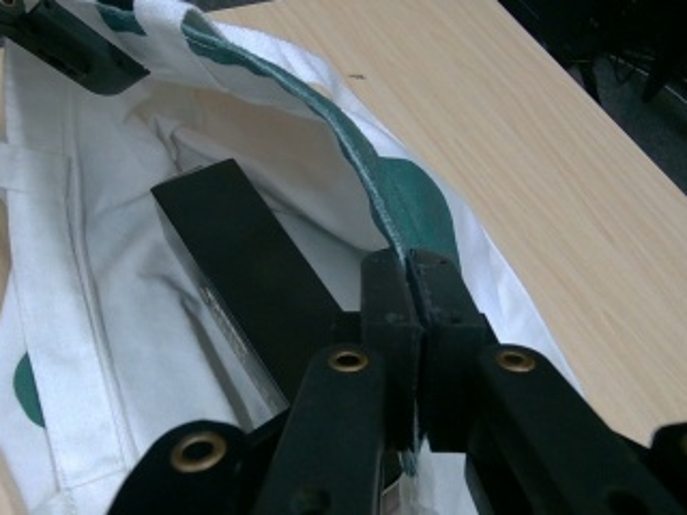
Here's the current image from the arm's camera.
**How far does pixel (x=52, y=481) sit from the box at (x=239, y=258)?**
around 129 mm

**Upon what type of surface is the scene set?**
A light wood-grained tabletop.

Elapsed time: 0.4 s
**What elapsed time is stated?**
0.4 s

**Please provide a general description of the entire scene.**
A white fabric bag with green markings lies open on a pale wood-grained surface, with a dark rectangular object inside it. The black jaws of a gripper, fitted with brass-coloured pivots, are closed on the edge of the bag's opening. Another black device is partly visible at the upper left.

